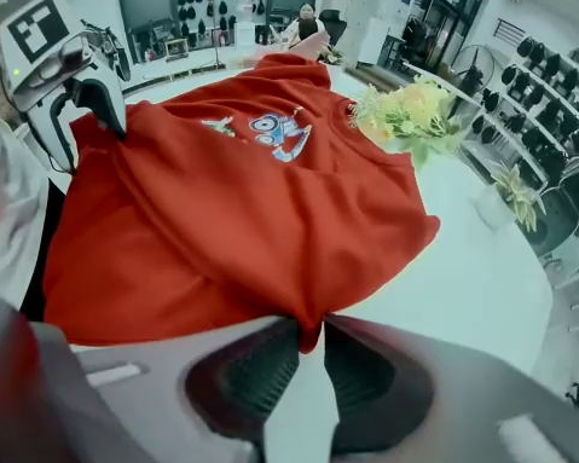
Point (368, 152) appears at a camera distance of 19.8cm.
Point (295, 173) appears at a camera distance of 13.9cm.
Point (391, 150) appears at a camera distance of 20.8cm.
